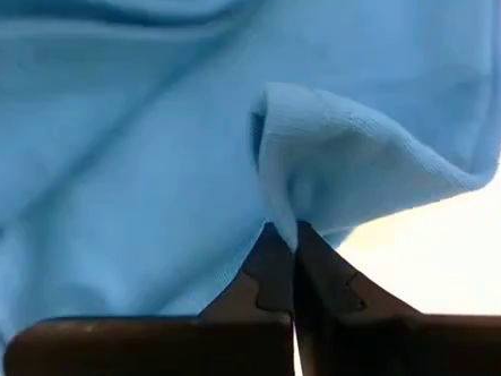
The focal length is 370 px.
the blue cloth at x=138, y=112 approach depth from the gripper tips ... 2.8 centimetres
finger alignment to the blue cloth at x=138, y=112 ... 4.9 centimetres left; 3.3 centimetres up
